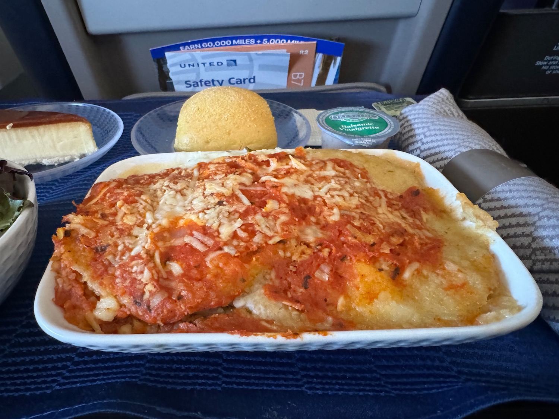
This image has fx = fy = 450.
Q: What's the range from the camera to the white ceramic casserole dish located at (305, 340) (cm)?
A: That's 17.5 cm.
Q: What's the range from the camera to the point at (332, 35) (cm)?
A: That's 41.7 cm.
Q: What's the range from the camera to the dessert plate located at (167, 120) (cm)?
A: That's 33.6 cm.
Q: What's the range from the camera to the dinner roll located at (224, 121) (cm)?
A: That's 27.5 cm.
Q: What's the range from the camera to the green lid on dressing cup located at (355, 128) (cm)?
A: That's 27.7 cm.
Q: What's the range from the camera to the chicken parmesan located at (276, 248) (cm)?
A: That's 19.9 cm.
